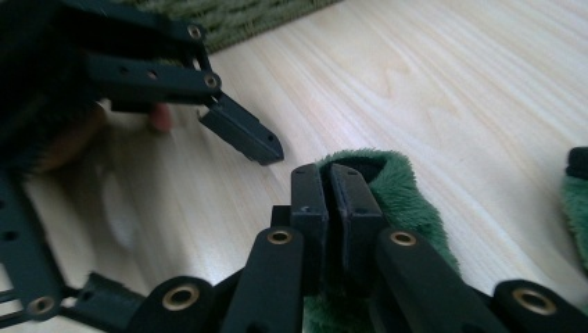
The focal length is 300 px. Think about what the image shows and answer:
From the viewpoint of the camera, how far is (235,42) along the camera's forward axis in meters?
0.209

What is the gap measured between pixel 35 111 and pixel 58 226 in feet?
0.291

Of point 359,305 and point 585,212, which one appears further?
point 585,212

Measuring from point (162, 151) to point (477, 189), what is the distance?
0.168 metres

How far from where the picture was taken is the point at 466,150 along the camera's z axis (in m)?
0.152

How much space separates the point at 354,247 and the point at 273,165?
95 millimetres

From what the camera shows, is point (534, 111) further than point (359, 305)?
Yes

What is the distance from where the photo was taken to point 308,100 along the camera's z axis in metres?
0.180

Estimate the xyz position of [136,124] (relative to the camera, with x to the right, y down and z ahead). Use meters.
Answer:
(-0.099, -0.026, 0.189)

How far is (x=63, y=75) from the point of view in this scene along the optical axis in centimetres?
10.3

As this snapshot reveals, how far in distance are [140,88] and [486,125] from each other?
16.6 centimetres

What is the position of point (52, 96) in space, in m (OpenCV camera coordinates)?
(-0.083, -0.024, 0.103)

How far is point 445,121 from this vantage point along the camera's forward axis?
0.531 ft

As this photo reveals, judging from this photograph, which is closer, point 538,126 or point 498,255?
point 498,255

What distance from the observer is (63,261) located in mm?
151

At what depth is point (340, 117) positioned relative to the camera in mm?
172

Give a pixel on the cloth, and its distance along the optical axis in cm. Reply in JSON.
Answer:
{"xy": [408, 201], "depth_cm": 9.4}

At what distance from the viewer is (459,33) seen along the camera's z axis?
0.191 m
